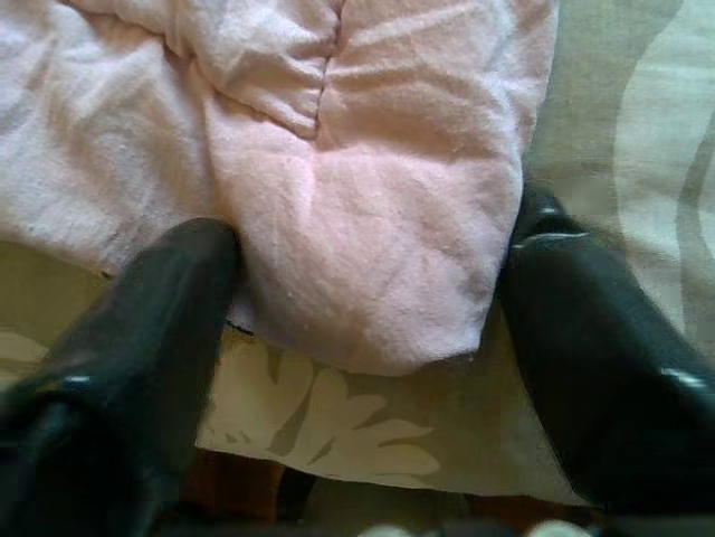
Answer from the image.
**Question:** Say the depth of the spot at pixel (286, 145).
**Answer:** 0.087 m

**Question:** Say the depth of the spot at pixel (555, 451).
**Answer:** 0.074 m

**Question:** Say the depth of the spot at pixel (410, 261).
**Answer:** 0.079 m

